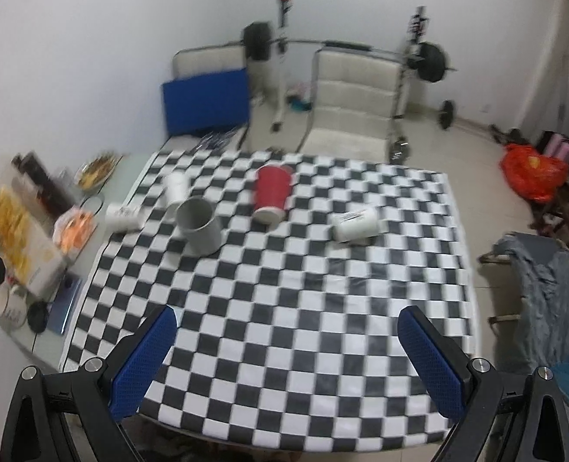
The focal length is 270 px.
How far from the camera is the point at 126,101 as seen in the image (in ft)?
2.962

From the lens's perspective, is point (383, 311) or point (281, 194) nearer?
point (383, 311)

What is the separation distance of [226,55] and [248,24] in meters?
0.944

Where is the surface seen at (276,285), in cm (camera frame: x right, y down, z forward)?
(-1.6, 10.6, 51.7)

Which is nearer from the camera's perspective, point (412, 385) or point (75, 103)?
point (412, 385)

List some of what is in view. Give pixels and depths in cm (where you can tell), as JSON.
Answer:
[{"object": "barbell rack", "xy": [414, 54], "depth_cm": 152.5}, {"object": "phone", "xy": [64, 305], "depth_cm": 47.1}, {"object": "clothes-covered rack", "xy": [544, 283]}, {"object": "checkered tablecloth", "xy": [288, 292], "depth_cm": 50.9}, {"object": "red cup", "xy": [272, 194], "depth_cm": 56.3}, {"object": "mug", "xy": [10, 305]}]

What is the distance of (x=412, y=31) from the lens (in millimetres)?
1408

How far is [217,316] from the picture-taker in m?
0.482

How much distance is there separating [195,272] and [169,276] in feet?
0.198

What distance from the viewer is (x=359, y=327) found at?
0.464m

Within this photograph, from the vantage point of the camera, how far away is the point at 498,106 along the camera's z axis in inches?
74.23

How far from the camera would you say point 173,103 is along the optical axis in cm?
119.7

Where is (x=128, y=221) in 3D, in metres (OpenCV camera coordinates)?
(-0.371, -0.023, 0.562)

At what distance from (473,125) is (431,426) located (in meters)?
2.890

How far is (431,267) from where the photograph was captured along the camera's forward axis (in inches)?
20.72

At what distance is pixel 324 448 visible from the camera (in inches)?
13.29

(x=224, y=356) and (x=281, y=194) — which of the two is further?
(x=281, y=194)

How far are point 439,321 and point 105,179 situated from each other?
96.5cm
